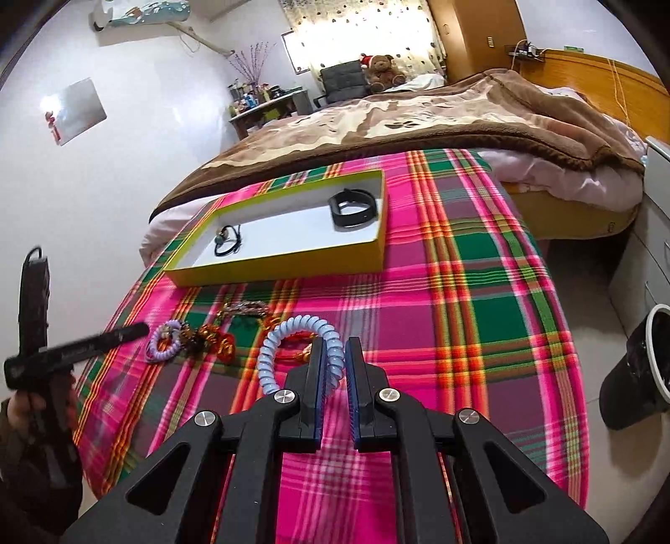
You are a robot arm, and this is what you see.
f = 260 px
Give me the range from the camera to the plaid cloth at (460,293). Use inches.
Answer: 6.9 inches.
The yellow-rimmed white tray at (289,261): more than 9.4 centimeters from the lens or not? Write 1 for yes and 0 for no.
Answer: 1
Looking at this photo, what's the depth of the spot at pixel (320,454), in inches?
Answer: 5.0 inches.
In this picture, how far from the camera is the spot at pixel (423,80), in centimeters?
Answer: 168.7 centimeters.
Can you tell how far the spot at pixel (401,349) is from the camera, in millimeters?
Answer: 162 millimeters.
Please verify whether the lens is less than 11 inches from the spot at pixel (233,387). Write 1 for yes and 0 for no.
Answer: 1
